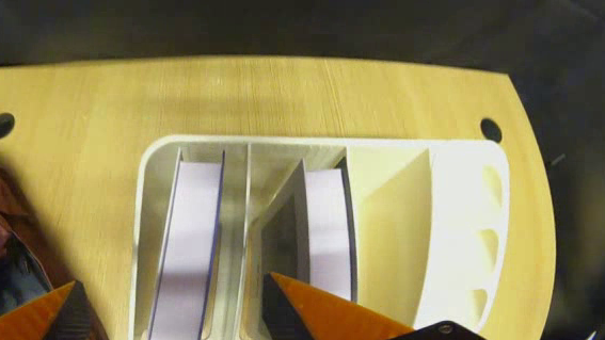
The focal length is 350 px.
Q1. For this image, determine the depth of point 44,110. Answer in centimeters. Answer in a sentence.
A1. Measured from the camera, point 44,110 is 41.3 cm away.

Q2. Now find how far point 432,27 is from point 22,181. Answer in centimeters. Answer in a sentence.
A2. In the real scene, point 22,181 and point 432,27 are separated by 63.4 cm, point to point.

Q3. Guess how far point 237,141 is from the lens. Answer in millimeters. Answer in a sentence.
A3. Measured from the camera, point 237,141 is 277 mm away.

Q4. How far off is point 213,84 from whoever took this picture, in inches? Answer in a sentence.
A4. The camera sees point 213,84 at a depth of 19.3 in.

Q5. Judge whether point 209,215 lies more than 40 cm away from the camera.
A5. No.

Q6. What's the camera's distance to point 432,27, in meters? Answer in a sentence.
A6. The estimated depth of point 432,27 from the camera is 0.428 m.

